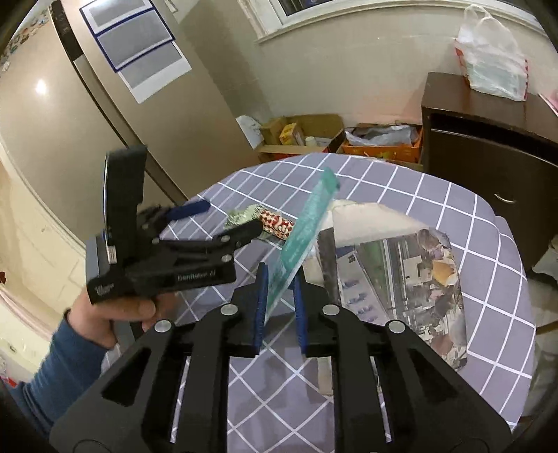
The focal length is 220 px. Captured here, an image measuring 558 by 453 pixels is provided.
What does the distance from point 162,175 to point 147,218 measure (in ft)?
2.337

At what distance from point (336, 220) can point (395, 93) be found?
935 millimetres

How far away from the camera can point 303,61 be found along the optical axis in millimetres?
894

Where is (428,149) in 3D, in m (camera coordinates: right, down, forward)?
(0.401, -0.178, 0.465)

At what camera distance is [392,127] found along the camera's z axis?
71.5cm

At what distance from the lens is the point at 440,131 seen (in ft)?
1.295

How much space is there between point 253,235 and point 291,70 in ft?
3.704

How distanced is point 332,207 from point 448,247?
0.094 meters

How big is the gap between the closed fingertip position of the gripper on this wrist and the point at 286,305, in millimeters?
57

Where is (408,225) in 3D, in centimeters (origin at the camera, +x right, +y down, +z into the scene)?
(9.0, 0.7, 13.2)

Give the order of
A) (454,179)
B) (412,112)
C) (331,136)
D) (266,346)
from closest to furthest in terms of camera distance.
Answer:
(266,346) → (454,179) → (412,112) → (331,136)

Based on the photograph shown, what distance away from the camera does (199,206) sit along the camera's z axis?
0.254m

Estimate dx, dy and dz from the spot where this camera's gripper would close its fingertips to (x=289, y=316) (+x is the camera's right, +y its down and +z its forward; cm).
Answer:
(0.7, 4.6, 3.3)

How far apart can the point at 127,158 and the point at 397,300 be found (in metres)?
0.195

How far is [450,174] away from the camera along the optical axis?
0.462m

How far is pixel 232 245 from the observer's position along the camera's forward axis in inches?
6.50

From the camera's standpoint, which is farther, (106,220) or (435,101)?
(435,101)

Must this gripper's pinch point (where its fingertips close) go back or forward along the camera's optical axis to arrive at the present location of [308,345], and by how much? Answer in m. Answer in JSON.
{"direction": "back", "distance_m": 0.066}

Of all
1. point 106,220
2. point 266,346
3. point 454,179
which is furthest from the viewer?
point 454,179

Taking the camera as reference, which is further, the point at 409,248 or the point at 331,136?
the point at 331,136

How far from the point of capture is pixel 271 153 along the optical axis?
1198 mm

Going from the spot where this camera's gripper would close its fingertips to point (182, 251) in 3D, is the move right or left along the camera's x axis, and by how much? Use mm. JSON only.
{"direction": "left", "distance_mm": 74}

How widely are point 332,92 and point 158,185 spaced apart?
940 millimetres

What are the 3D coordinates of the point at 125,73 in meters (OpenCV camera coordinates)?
(-0.598, -0.547, 0.527)

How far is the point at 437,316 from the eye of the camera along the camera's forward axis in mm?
98

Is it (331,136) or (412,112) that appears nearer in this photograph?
(412,112)

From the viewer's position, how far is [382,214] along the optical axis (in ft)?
0.460
